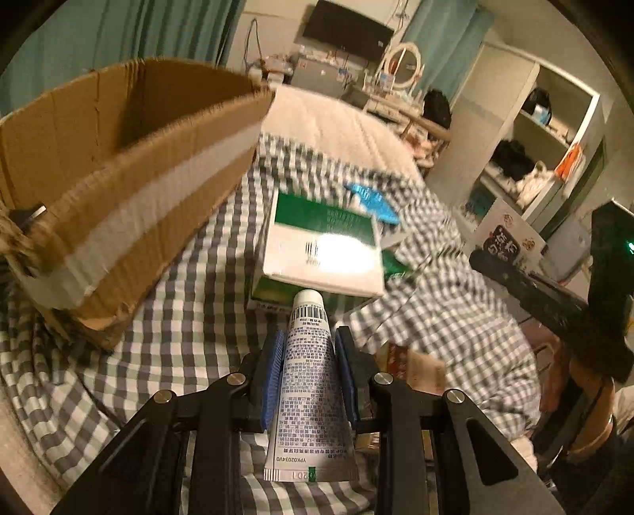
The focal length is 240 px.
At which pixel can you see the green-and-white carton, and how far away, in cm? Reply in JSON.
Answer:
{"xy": [321, 246], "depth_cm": 16.8}

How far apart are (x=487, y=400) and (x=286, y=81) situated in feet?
6.60

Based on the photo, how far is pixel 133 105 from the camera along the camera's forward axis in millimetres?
220

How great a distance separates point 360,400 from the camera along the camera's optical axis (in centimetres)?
7.0

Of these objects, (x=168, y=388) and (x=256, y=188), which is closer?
(x=168, y=388)

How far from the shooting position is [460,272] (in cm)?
34.9

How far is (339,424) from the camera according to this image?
7.7cm

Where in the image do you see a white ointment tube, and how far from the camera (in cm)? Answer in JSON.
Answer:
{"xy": [308, 380], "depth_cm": 9.3}

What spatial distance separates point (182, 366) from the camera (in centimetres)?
16.1

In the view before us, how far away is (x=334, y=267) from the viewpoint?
166mm

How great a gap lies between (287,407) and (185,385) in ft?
0.37

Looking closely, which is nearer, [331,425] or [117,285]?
[331,425]

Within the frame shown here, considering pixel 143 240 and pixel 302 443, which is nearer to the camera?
pixel 302 443

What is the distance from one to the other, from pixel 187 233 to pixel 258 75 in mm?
1734

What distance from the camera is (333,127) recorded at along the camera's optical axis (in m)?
0.45

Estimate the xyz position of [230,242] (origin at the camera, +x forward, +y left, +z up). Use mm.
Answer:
(244, 80, 30)

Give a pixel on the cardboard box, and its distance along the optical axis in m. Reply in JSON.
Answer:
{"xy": [131, 185], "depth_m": 0.089}

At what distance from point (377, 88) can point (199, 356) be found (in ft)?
7.65

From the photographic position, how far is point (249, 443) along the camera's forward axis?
0.14 meters

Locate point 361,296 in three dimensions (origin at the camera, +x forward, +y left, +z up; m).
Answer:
(0.168, -0.038, -0.017)
